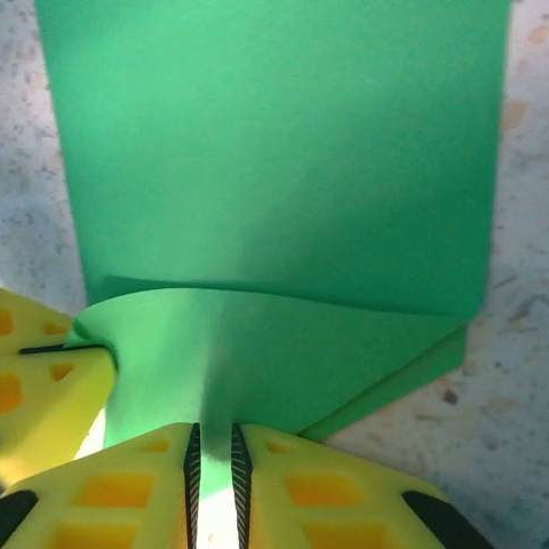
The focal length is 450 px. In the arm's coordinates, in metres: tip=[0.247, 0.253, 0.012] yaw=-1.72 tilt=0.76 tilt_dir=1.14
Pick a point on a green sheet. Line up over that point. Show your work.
Green sheet: at (280, 160)
Where the gripper would land: (226, 438)
Gap right in the image: about 0.012 m
Gap up in the image: about 0.056 m
Image right, in the arm's axes = (cos(yaw), sin(yaw)) = (cos(-1.72), sin(-1.72)) = (-0.149, -0.989)
Image up, in the arm's axes = (-sin(yaw), cos(yaw)) = (0.989, -0.149)
Move = gap right * image right + gap up * image up = 0.012 * (-0.149, -0.989) + 0.056 * (0.989, -0.149) = (0.054, -0.020) m
Target = tip + move = (0.247, 0.253) + (0.054, -0.020) = (0.301, 0.233) m
Distance to move = sqrt(0.054^2 + (-0.020)^2) = 0.058 m
Lined up before the move (within 0.02 m)? 0.058 >= 0.02, so no
